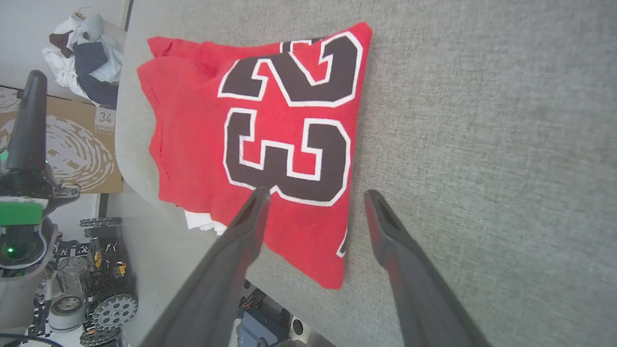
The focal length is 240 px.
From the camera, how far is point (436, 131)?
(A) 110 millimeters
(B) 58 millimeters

(A)

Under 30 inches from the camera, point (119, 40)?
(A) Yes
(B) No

(B)

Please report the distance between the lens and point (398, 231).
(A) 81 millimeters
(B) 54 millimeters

(A)

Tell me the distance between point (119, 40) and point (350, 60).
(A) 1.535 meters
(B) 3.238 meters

(A)

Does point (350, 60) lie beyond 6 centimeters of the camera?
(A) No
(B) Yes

(B)

